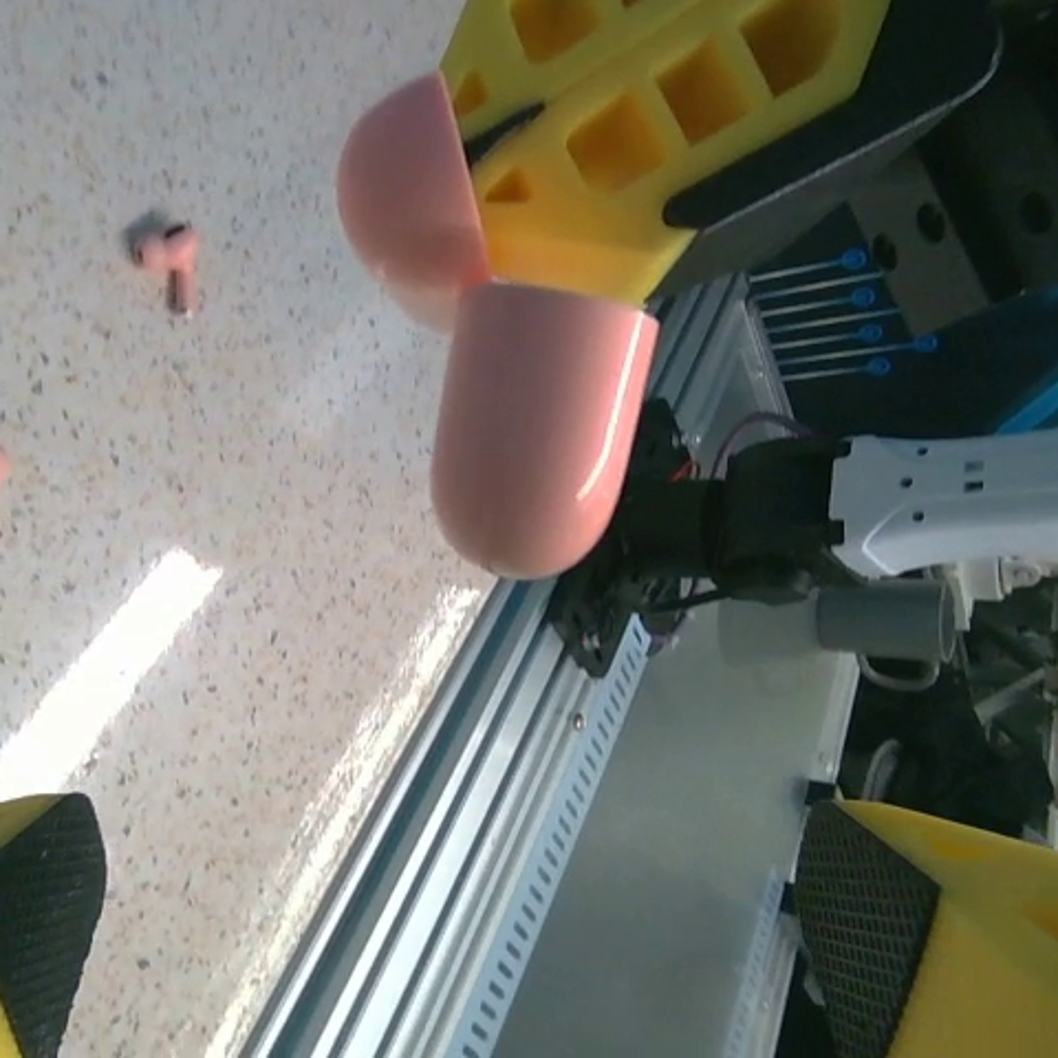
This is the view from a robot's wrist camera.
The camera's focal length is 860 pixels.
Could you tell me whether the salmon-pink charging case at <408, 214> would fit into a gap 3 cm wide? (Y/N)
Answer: Y
